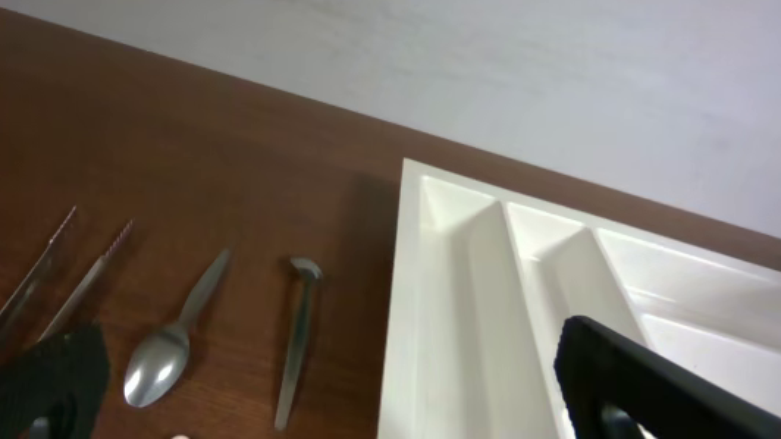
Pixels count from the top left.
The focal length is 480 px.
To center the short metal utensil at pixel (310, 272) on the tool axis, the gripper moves 1.9 centimeters to the left and 14.7 centimeters down.
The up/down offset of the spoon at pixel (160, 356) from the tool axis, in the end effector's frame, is 12.7 centimeters down.
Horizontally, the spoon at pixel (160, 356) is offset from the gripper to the left.
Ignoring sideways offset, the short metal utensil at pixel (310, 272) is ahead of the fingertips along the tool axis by 21.4 centimeters.
